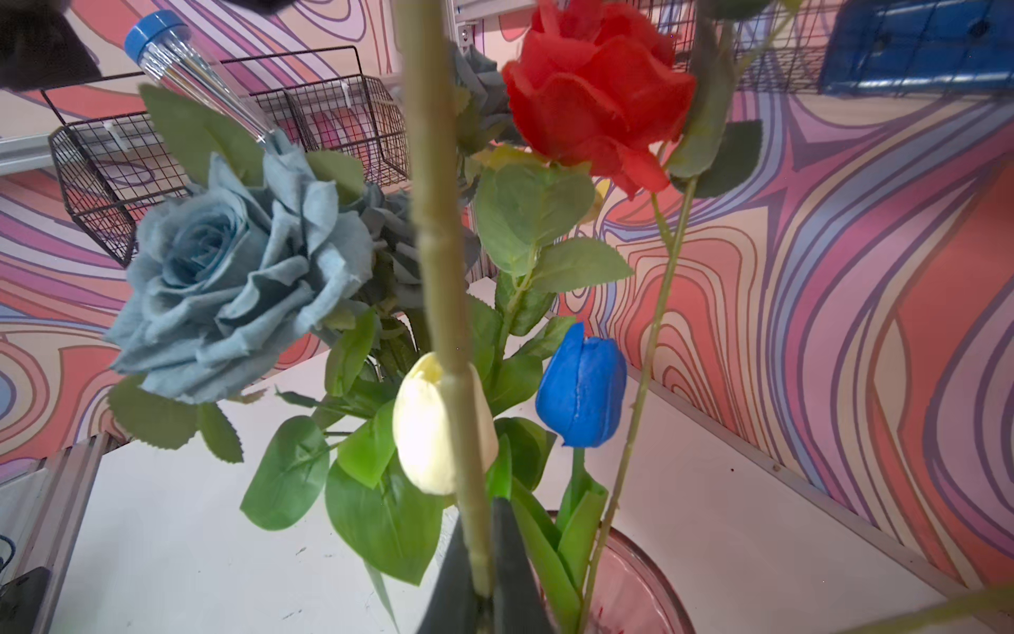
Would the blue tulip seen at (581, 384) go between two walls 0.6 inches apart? No
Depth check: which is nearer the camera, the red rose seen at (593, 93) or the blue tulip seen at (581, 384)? The red rose
